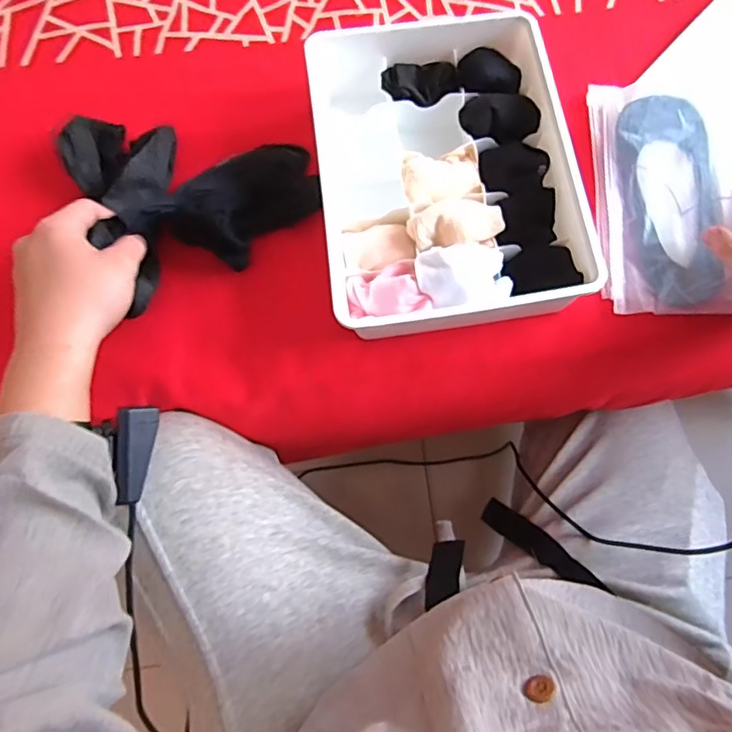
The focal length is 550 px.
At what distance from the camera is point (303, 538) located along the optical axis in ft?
1.624

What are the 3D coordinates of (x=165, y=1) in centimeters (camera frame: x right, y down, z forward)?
(-22.6, -41.5, 61.1)

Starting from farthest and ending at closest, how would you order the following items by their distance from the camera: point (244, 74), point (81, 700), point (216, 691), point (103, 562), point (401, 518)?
point (401, 518)
point (244, 74)
point (216, 691)
point (103, 562)
point (81, 700)

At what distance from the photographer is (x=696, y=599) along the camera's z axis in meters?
0.517

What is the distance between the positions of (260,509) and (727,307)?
0.437 m

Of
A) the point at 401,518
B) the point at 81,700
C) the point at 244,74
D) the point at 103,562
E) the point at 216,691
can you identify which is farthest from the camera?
the point at 401,518

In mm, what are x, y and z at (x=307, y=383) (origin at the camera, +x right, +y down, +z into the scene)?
(-52, 14, 503)

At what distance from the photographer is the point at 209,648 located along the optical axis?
1.490ft

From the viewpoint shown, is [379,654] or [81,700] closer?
[81,700]

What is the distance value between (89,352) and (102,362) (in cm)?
9.5

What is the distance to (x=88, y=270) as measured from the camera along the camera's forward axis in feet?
1.353

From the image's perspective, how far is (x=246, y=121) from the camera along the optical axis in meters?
0.570

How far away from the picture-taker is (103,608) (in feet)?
1.230

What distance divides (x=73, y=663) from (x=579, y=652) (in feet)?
0.978

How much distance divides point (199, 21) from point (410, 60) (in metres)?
0.256

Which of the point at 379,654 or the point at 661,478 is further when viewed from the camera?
the point at 661,478

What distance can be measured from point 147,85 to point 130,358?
0.305 meters

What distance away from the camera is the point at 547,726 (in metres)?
0.275

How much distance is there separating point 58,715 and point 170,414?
231mm

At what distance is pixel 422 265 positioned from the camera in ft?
1.441

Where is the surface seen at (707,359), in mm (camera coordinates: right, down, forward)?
(313, -7, 478)

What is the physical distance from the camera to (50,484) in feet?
1.175

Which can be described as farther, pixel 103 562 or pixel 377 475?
pixel 377 475
